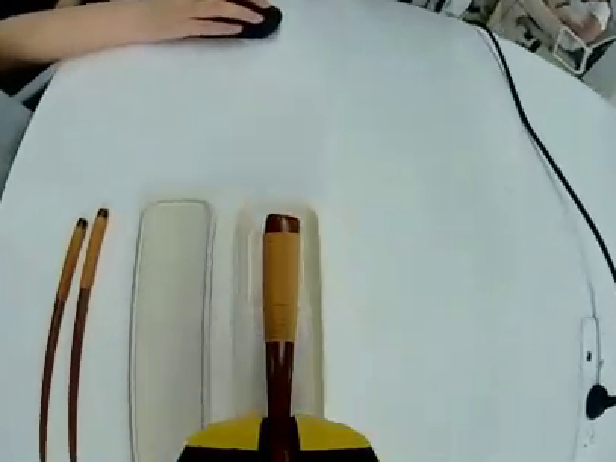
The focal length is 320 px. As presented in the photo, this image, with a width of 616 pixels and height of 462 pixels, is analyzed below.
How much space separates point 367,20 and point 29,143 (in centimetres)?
40.5

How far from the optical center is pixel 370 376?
19.0 cm

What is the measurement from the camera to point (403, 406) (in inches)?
7.27

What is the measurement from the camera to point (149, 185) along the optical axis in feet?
0.717

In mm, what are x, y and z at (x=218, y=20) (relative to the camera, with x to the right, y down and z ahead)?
(-81, -217, 265)

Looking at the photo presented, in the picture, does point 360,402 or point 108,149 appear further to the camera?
point 108,149

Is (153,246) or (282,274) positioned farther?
(153,246)

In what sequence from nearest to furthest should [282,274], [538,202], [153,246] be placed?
1. [282,274]
2. [153,246]
3. [538,202]

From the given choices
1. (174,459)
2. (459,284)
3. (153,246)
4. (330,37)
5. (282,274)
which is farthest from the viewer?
(330,37)

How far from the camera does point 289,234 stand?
0.139m

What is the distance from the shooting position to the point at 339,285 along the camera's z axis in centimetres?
20.9

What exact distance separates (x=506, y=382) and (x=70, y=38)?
55.9cm

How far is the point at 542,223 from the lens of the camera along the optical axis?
26.0 centimetres

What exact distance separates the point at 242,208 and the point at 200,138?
73 millimetres

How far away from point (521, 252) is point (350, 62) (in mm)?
241

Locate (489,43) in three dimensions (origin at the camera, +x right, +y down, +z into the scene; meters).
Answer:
(0.289, -0.301, 0.378)

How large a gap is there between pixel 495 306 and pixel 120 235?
292mm

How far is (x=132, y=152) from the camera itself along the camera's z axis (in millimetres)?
228

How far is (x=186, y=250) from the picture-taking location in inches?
8.02

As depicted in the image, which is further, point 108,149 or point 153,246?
point 108,149

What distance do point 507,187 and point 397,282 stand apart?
0.163 m

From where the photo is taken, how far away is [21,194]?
0.203 metres

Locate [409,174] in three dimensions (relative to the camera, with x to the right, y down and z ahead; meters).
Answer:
(0.083, -0.047, 0.250)
